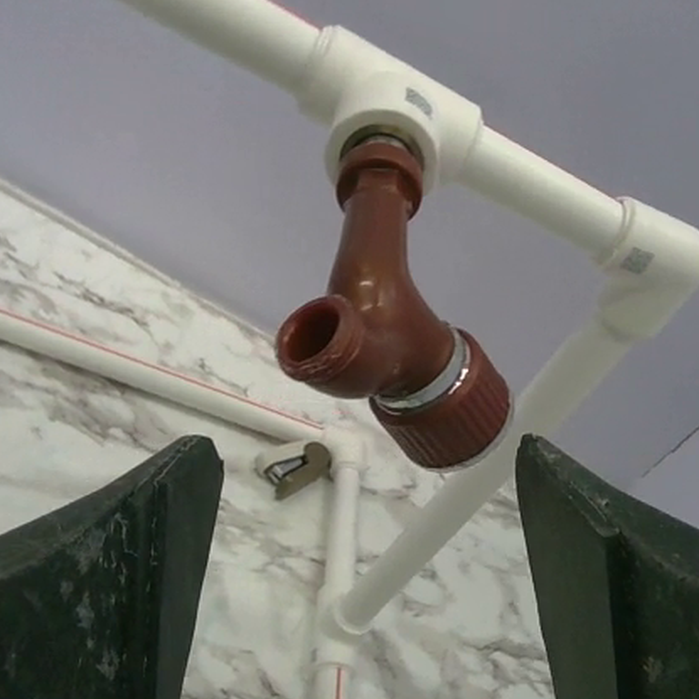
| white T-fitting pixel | column 391, row 100 |
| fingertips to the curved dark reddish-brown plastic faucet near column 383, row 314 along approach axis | 2.6cm |
